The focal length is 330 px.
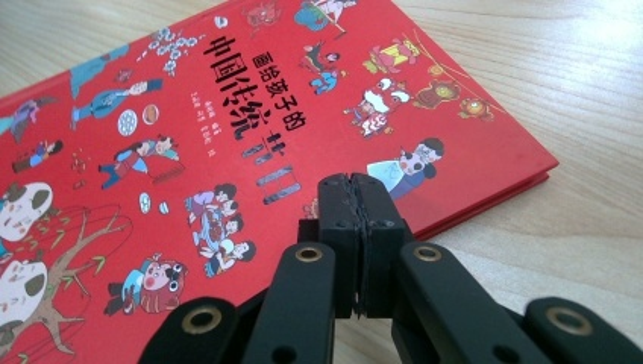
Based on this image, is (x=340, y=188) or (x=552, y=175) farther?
(x=552, y=175)

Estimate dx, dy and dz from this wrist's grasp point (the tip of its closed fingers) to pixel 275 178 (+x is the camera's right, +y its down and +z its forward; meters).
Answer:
(-0.026, -0.008, 0.016)

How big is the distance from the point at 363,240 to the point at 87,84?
188 mm

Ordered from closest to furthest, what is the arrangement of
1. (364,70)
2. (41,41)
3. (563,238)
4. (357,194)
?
(357,194) < (563,238) < (364,70) < (41,41)

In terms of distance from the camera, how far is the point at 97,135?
15.9cm

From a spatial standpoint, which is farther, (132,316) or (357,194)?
(132,316)

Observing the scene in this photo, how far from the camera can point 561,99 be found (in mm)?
135

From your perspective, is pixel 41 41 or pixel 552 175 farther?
pixel 41 41

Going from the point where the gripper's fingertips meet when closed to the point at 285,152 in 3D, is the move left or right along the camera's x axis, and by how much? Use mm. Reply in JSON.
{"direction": "left", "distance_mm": 23}

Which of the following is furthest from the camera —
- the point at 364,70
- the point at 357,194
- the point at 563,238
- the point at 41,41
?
the point at 41,41

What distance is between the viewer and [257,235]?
11.8 cm

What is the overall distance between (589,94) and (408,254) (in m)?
0.123

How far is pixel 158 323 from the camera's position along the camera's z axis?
0.355ft

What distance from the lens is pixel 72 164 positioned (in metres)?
0.152

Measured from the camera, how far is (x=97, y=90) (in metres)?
0.176

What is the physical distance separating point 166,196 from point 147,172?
0.68 inches

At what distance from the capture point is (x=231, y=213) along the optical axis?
12.4cm

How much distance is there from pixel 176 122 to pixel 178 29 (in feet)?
0.241

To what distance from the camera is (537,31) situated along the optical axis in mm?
155

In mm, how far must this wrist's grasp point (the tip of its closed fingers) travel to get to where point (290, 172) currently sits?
28

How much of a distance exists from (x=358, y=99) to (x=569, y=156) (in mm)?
83

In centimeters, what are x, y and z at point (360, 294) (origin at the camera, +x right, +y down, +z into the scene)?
(0.9, 2.7, 7.8)

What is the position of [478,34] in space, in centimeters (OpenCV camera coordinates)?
(7.8, -7.3, 16.1)

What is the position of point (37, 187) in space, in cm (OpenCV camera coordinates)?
(-12.9, 0.3, 14.9)

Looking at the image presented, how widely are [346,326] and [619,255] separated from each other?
0.089 m

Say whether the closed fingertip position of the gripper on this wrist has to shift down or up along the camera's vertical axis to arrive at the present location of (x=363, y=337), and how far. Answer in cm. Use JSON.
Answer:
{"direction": "down", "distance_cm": 4.3}

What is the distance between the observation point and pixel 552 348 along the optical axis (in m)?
0.049
